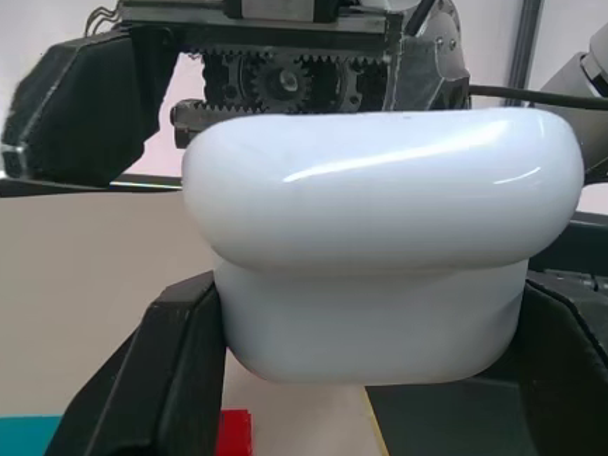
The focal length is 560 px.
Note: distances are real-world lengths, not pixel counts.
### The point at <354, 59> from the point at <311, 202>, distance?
7.8cm.

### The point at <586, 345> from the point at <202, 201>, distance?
5.4cm.

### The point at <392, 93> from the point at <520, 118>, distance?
7.0cm.

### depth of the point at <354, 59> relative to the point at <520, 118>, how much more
6.4cm.

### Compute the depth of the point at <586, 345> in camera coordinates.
7.0cm.

